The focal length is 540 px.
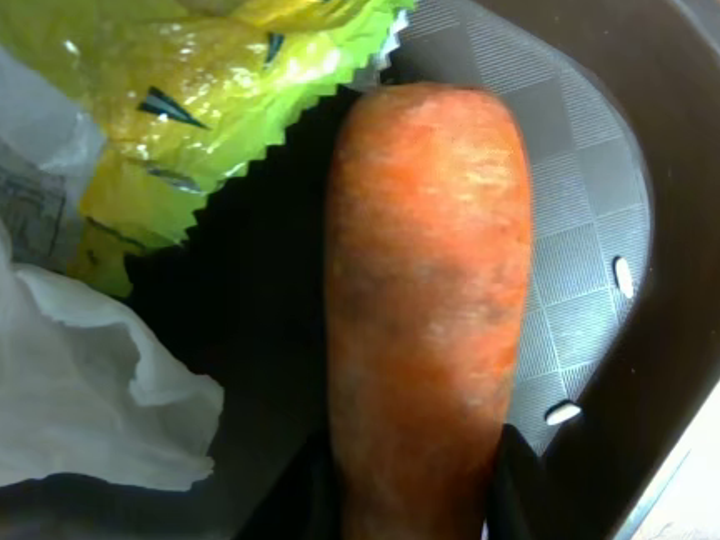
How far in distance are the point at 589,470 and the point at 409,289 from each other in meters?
0.058

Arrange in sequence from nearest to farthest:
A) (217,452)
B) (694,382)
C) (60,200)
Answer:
(60,200), (694,382), (217,452)

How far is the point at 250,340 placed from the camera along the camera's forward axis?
0.098 m

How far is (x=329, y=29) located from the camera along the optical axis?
6.1 centimetres

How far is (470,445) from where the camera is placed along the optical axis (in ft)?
0.242

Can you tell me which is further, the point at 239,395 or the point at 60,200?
the point at 239,395

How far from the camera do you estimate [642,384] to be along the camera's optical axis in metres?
0.091

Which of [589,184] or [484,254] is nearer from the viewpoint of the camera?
[484,254]

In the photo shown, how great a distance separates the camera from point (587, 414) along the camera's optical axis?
97mm

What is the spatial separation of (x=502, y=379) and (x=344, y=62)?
0.151 ft

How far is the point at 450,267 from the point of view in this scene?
0.218 ft

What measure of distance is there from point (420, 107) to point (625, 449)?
0.229 ft

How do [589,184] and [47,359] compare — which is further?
[589,184]

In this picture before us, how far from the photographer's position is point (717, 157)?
3.01 inches

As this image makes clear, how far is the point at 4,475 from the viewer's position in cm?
7.8

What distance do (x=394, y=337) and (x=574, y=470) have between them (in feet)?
0.178

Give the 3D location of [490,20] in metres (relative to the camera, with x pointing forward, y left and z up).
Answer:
(0.083, -0.021, 0.039)

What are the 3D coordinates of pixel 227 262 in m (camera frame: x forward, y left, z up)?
(0.095, 0.022, 0.001)

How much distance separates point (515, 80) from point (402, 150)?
3.3 cm

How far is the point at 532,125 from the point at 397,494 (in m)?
0.061

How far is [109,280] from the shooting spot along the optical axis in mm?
70

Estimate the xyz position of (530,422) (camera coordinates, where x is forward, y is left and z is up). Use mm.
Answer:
(100, -32, -29)

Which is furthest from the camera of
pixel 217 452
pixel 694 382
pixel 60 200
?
pixel 217 452
